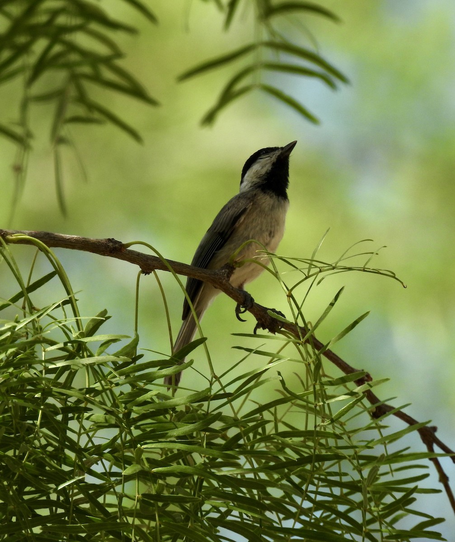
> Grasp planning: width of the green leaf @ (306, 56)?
about 0.004 metres
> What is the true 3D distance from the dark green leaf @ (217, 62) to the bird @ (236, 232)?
about 0.116 metres
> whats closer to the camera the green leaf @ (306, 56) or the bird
the green leaf
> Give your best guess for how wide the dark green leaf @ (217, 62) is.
about 0.003 metres
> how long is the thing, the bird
about 0.133 metres
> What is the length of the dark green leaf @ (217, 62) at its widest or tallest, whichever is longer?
about 0.033 metres
